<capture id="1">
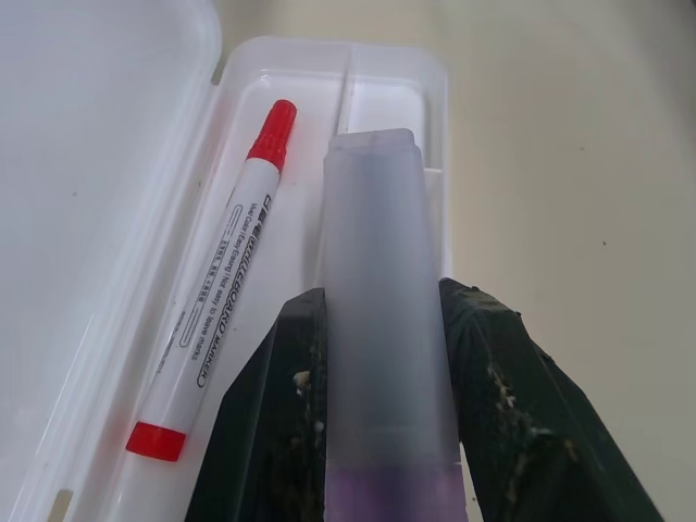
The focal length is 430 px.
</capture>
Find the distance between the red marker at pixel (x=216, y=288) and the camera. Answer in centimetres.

Close to 12.7 centimetres.

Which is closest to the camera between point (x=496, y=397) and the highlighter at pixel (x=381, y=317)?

Point (x=496, y=397) is the nearer one.

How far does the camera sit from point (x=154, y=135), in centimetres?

It's roughly 14.6 centimetres from the lens.

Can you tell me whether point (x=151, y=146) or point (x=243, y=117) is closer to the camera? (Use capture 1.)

Point (x=151, y=146) is nearer.

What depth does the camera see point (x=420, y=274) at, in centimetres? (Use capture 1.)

Somewhere near 9.2 centimetres.

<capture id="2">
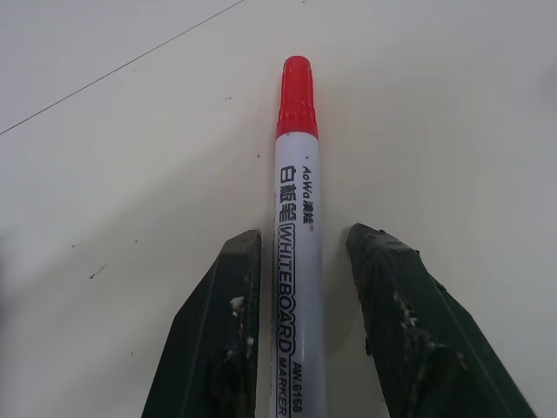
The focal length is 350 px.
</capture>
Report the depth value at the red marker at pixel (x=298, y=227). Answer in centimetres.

9.5 centimetres or so.

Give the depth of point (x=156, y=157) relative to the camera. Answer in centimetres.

Maybe 12.2 centimetres.

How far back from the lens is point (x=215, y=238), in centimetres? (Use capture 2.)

That's 11.0 centimetres.

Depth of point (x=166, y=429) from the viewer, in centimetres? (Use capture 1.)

Roughly 11.1 centimetres.

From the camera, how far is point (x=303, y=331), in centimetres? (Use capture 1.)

Looks like 7.5 centimetres.

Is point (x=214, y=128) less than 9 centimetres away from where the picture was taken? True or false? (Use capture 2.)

false

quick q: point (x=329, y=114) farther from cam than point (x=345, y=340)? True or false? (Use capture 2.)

true

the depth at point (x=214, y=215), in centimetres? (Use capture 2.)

11.2 centimetres or so.

